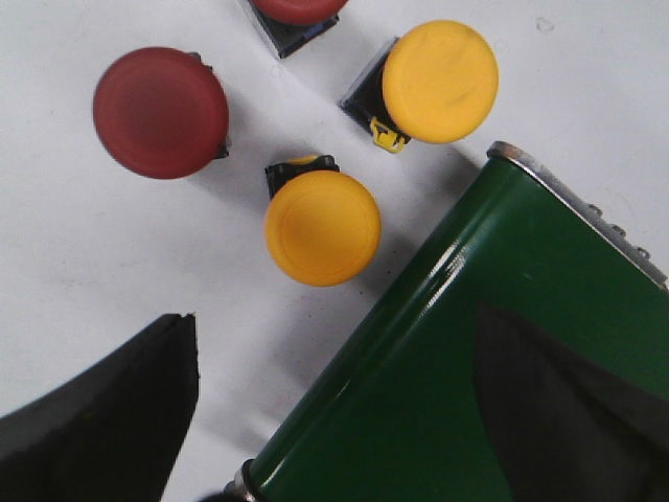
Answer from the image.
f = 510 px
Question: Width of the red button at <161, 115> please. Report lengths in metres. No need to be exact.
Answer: 0.04 metres.

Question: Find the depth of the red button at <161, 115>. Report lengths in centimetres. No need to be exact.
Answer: 15 centimetres.

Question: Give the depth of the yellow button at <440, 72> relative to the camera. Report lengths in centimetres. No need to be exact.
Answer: 16 centimetres.

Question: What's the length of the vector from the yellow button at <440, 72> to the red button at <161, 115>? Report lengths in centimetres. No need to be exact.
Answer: 9 centimetres.

